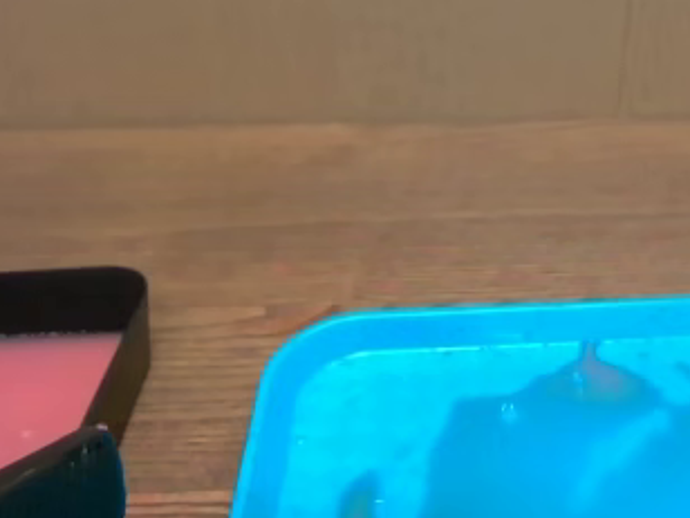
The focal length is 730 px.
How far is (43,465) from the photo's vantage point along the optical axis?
3.48 inches

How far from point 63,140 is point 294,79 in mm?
189

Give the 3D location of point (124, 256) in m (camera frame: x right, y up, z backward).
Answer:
(-0.129, 0.002, -0.468)

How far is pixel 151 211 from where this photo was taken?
511mm

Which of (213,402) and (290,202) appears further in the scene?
(290,202)

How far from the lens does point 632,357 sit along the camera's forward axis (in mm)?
342

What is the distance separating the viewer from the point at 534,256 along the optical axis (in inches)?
16.84

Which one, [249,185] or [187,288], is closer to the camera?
[187,288]

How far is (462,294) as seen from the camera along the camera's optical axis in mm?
403

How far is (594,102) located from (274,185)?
276 millimetres

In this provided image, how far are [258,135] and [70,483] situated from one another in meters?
0.530

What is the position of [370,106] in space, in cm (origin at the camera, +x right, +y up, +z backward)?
(2.3, 12.7, -60.8)

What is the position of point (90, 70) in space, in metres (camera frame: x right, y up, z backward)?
(-0.199, 0.151, -0.615)

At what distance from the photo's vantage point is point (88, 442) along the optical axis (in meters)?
0.097

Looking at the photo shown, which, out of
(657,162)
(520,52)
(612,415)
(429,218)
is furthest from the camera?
(520,52)

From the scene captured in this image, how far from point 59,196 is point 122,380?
24.6cm

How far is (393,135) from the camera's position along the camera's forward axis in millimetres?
584

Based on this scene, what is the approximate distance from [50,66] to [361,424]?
17.25 inches

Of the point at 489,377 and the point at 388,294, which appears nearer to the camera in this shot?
the point at 489,377

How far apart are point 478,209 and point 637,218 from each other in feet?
0.346

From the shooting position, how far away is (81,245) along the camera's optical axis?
0.482 m

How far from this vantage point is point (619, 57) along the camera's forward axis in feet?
1.845

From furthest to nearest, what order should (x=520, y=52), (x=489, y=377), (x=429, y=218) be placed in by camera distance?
(x=520, y=52) → (x=429, y=218) → (x=489, y=377)
